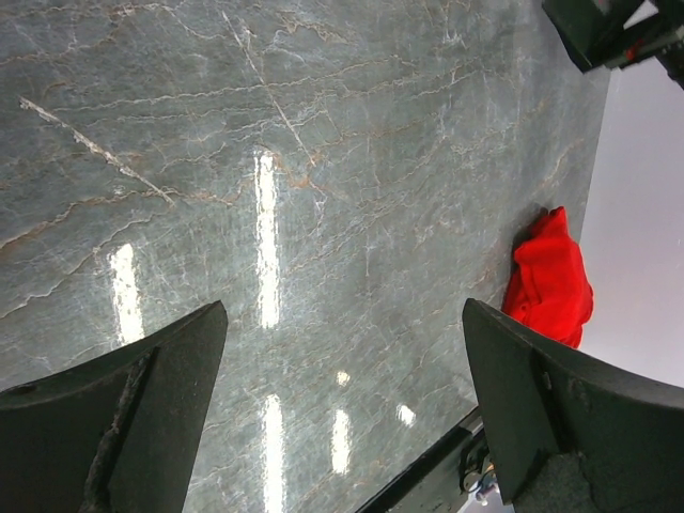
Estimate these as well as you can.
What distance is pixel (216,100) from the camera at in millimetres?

200 millimetres

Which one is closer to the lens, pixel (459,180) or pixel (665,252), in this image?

Pixel (459,180)

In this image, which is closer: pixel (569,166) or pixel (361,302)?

Pixel (361,302)

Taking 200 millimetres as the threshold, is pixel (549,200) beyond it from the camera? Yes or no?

Yes

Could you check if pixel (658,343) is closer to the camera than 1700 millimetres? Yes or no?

Yes

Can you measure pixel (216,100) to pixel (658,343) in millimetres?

798 millimetres

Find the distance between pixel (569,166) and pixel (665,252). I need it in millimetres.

241 millimetres

